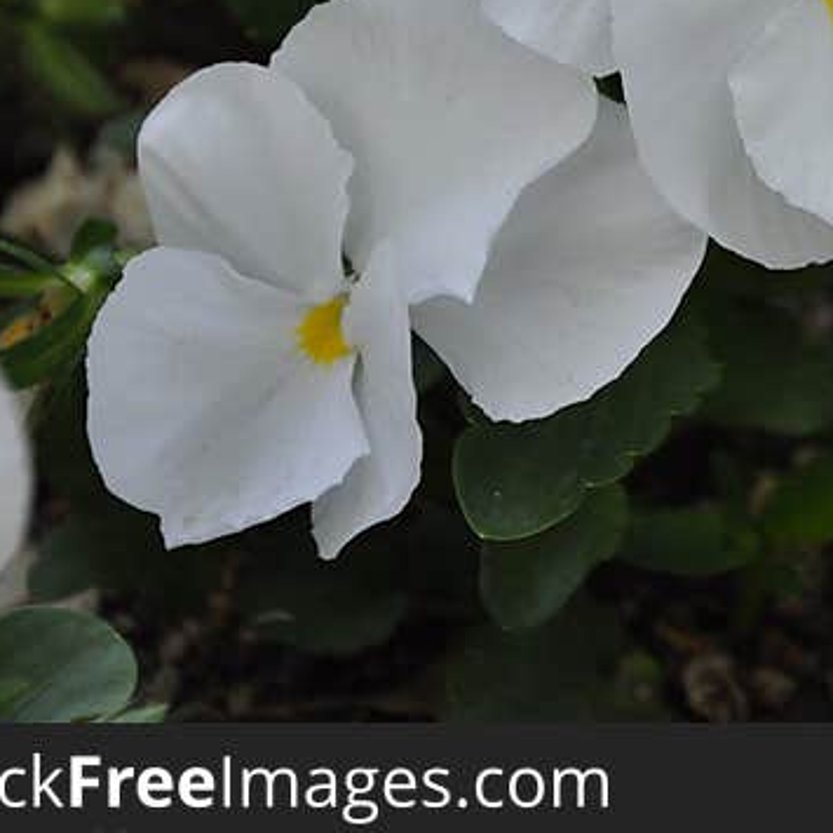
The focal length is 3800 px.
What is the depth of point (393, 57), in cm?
32.1
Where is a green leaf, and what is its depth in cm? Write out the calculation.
Pixel: (580, 439)
Edge pixels: (465, 515), (709, 355)
Size in the image = √((709 - 465)² + (515 - 355)²) = 292 px
True size ≈ 2.5 cm
Distance from the camera = focal length · true size / size in the image = 3800 · 2.5 / 292 = 32.5 cm
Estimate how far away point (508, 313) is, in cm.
32.2
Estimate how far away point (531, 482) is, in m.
0.325
